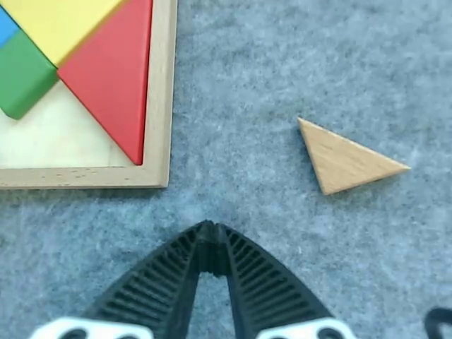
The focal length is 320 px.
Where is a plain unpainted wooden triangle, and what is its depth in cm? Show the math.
Location: (347, 158)
Endpoints: (331, 193), (354, 142)
Size in pixels = √((354 - 331)² + (193 - 142)²) = 56 px
Physical size ≈ 2.2 cm
Depth = focal length × physical size / size in pixels = 320 × 2.2 / 56 = 12.6 cm
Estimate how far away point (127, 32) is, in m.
0.157
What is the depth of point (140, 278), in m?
0.094
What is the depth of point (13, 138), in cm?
16.4
